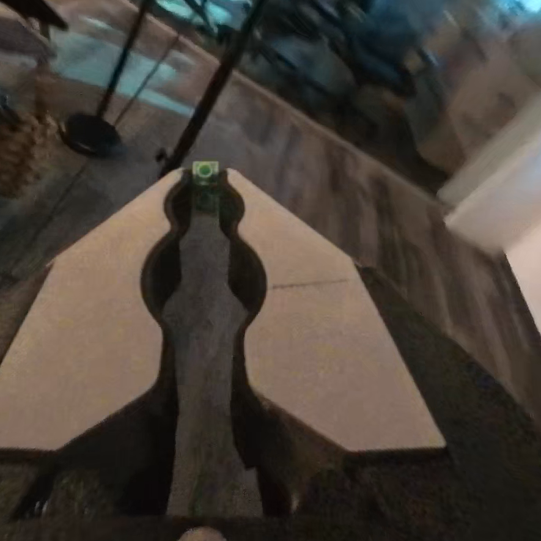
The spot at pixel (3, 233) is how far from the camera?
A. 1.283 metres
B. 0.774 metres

A.

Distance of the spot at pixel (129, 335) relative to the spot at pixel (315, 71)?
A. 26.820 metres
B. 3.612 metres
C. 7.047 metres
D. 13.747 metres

B.

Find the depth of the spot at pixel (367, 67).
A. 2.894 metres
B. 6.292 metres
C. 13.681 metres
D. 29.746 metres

A.

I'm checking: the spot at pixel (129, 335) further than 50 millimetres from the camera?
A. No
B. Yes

B.

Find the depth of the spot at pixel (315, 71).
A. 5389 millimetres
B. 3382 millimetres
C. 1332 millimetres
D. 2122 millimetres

B.

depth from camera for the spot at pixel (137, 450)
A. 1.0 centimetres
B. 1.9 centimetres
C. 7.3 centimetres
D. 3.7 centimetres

C.

